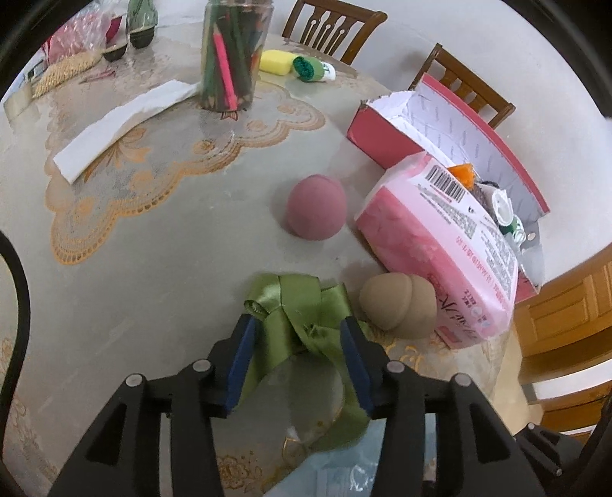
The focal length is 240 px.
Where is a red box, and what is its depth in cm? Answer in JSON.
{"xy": [383, 134], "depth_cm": 19.1}
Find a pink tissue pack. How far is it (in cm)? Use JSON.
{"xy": [440, 245], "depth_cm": 12.1}
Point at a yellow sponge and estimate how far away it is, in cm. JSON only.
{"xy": [274, 61], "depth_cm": 24.6}
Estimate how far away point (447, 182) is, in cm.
15.5
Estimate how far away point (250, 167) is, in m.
0.17
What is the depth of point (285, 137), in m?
0.20
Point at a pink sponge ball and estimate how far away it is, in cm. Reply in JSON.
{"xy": [316, 208], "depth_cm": 13.4}
